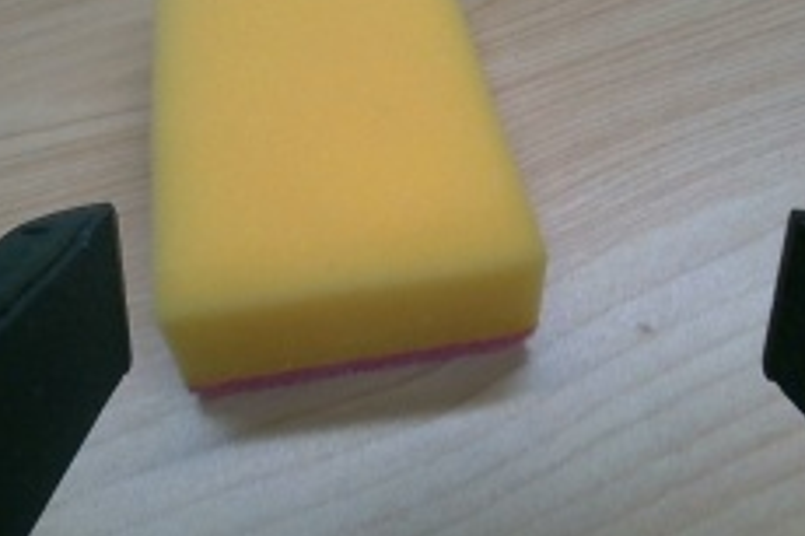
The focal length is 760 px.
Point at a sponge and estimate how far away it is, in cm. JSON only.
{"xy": [351, 253], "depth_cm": 13.6}
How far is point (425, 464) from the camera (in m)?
0.144
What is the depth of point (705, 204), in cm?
17.6
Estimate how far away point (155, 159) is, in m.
0.155
